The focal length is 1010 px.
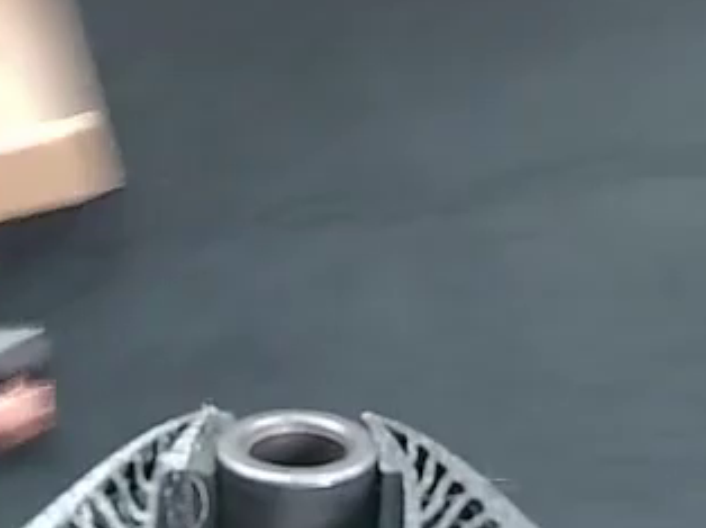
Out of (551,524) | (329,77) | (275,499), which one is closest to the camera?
(275,499)

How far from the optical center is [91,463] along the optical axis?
310 millimetres

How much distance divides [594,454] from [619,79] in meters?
0.152

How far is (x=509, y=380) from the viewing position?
334 millimetres

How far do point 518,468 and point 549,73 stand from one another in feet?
0.520

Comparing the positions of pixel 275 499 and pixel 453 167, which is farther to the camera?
pixel 453 167

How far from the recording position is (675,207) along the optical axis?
1.216ft

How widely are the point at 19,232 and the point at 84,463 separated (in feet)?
0.282

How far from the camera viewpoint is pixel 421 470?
12.7cm

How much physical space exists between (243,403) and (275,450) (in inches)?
7.59

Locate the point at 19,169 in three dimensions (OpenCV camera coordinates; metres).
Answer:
(-0.105, -0.030, 0.321)

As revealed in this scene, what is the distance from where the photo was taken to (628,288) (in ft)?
1.161

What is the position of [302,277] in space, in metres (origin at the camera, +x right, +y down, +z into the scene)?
(-0.017, 0.005, 0.346)

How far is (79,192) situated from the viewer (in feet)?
1.130

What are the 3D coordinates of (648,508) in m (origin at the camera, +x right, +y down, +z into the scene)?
(0.093, 0.077, 0.318)

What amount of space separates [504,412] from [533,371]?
1.8 cm

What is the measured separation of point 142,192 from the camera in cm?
35.6

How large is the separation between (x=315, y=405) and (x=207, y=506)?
0.668ft

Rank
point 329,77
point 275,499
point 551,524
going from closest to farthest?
point 275,499, point 551,524, point 329,77

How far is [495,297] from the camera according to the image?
348 millimetres

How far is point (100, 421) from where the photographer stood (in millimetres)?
317

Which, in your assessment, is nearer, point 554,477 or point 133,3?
point 554,477
